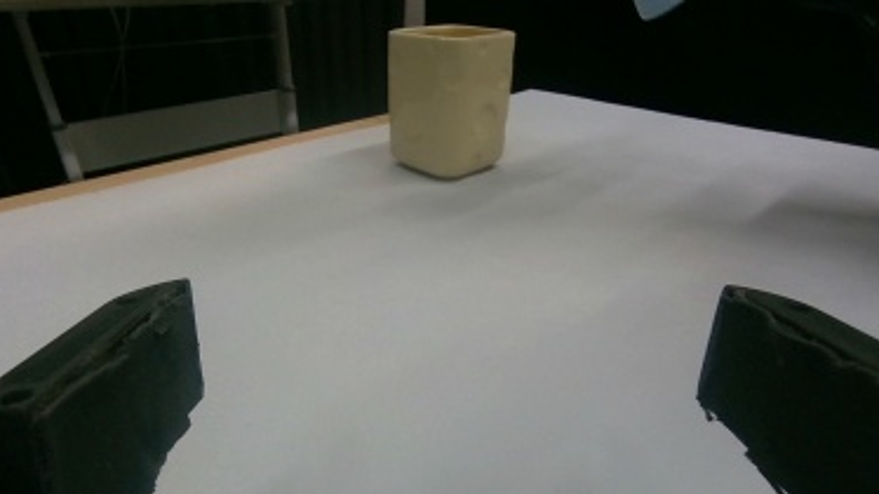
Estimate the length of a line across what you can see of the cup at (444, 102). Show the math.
Actual span: about 9.6 cm
Edges: (391, 102), (506, 102)
Span in pixels = 506 - 391 = 115 px
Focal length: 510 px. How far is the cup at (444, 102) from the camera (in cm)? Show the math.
Depth = focal length * actual span / span in pixels = 510 * 9.6 / 115 = 42.6 cm
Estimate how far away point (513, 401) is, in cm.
21.5
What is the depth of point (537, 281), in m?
0.30
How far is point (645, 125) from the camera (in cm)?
58.5
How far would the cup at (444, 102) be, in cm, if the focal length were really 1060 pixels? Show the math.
Depth = focal length * actual span / span in pixels = 1060 * 9.6 / 115 = 88.5 cm
